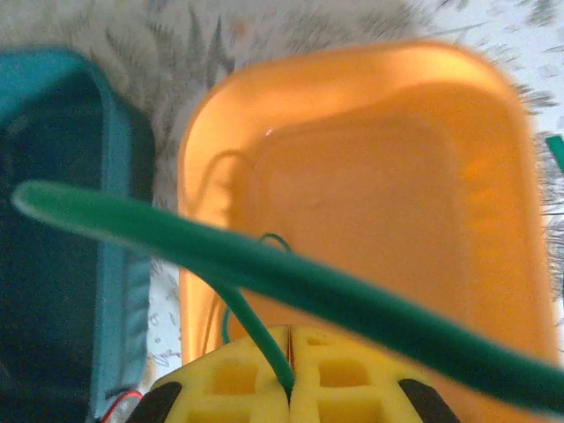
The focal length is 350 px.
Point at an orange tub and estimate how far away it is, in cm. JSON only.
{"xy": [384, 158], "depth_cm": 21.4}
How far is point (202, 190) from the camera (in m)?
0.187
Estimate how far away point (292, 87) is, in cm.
18.6
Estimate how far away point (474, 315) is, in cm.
19.4
